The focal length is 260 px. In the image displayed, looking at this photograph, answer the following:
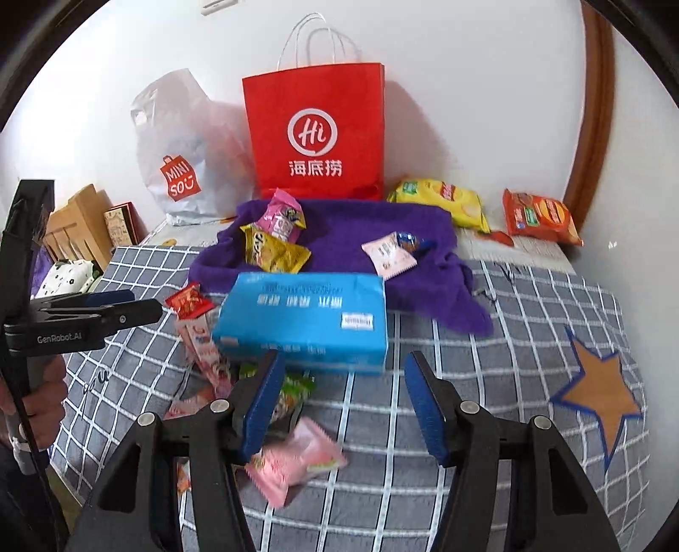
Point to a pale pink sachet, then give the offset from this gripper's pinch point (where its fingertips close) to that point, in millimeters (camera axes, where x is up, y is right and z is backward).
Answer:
(388, 254), offset (81, 56, -204)

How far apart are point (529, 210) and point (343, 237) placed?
1.241 ft

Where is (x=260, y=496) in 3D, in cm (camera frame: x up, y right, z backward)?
(-16.0, -6.6, -14.7)

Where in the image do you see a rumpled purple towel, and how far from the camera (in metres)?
[339, 237], 0.400 metres

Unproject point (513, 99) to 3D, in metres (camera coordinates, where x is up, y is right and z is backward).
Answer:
(0.373, 0.332, -0.331)

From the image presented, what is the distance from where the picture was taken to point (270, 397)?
3.49 inches

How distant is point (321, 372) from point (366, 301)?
7.9cm

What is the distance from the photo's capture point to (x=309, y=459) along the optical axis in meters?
0.163

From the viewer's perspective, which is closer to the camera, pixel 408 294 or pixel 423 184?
pixel 408 294

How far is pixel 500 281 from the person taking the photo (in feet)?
1.034

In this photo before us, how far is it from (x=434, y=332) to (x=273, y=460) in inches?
8.00

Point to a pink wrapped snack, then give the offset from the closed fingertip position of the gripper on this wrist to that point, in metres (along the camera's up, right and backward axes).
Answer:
[296,463], offset (-0.093, -0.037, -0.032)

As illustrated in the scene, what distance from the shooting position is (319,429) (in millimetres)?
185

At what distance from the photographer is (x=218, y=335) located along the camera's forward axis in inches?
8.25

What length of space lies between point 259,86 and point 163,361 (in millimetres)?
424

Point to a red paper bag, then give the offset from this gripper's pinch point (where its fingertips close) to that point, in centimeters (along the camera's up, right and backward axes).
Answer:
(316, 131), offset (29.0, -4.7, -23.7)

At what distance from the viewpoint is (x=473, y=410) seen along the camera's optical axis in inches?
2.77

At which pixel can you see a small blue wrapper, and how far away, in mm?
(409, 242), 360 mm

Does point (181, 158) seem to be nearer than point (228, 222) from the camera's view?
Yes

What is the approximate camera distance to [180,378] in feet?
0.747

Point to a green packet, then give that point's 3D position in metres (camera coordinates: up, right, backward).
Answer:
(293,392), at (-0.089, -0.044, -0.210)

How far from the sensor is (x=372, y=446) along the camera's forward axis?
18.8 cm

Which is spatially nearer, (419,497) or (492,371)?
(419,497)
